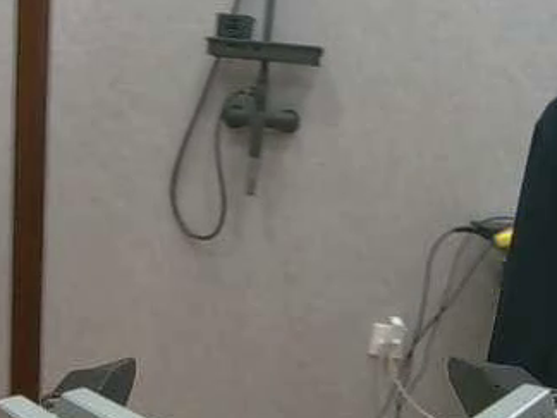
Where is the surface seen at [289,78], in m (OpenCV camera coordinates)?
(0.027, -0.341, 1.583)

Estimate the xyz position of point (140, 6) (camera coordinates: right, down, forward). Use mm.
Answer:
(-364, -532, 1556)

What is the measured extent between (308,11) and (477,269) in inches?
31.91

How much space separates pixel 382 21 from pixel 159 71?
59.3cm

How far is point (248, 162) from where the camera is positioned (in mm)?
1604

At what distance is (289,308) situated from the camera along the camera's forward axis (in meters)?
1.681

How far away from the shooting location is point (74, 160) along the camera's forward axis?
1.622 meters

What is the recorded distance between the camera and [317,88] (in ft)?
5.205

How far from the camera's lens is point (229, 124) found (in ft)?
5.127

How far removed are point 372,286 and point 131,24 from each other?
952 mm

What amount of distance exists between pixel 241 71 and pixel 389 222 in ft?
1.842

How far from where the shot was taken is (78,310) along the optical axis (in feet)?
5.548

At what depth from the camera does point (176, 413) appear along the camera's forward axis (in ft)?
5.687

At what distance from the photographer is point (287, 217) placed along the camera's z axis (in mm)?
1640

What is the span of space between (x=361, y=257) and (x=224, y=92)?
0.576 m

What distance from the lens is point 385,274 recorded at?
5.442 ft

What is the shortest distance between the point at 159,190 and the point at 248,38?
470mm

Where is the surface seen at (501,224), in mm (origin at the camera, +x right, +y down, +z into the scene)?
(518, 37, 1442)
